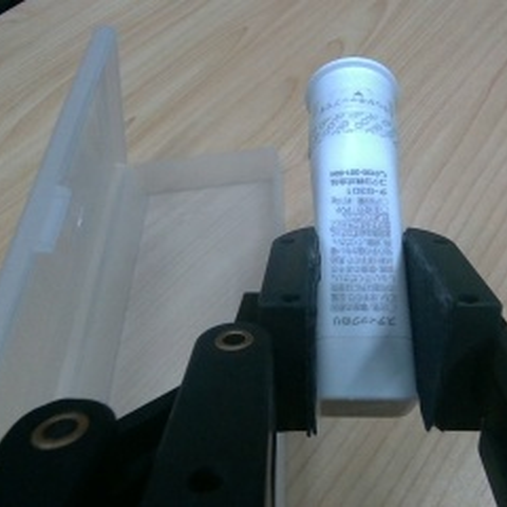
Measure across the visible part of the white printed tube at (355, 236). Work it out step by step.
Physical size ≈ 1.8 cm
Edge pixels: (319, 238), (401, 235)
Size in pixels = √((401 − 319)² + (238 − 235)²) = 82 px
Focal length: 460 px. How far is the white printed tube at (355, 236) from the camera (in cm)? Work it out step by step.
Depth = focal length × physical size ÷ size in pixels = 460 × 1.8 ÷ 82 = 10.1 cm
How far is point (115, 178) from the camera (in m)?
0.199
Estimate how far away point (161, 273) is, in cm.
20.1
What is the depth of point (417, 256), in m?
0.092
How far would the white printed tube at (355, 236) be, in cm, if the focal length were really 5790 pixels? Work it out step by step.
Depth = focal length × physical size ÷ size in pixels = 5790 × 1.8 ÷ 82 = 127.1 cm
